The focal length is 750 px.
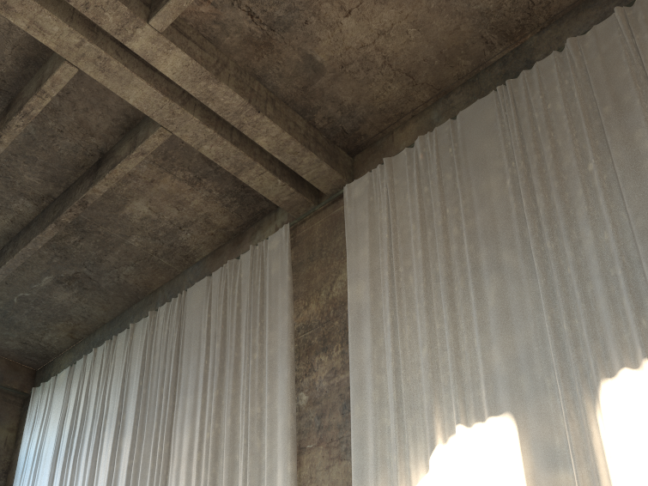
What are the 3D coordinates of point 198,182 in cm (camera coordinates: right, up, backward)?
(-193, 91, -1182)

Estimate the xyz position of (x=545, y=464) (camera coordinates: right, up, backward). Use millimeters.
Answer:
(2015, -2005, -6687)

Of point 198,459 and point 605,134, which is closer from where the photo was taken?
point 605,134

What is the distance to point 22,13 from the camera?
8923 millimetres

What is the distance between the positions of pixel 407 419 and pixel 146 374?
19.3 feet

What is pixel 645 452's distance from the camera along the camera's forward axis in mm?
6128

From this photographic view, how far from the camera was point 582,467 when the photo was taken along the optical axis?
253 inches

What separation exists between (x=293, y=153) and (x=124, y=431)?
17.7ft

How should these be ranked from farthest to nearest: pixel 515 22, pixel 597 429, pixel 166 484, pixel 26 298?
pixel 26 298
pixel 166 484
pixel 515 22
pixel 597 429

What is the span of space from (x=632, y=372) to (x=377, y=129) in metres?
5.58

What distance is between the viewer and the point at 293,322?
10.4 metres

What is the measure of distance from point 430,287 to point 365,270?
115 cm

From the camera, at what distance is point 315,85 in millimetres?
10462

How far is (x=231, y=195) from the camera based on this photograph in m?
12.1

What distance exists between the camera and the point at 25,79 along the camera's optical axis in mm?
10292

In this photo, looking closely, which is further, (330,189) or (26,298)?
(26,298)

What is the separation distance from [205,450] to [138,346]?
133 inches

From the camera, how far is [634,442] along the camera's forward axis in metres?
6.25

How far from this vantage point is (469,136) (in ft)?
31.5

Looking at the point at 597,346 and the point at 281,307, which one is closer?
the point at 597,346

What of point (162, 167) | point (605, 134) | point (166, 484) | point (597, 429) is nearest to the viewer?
point (597, 429)

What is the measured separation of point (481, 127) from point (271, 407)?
440cm

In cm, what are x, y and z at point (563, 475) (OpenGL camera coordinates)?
(213, -205, -654)
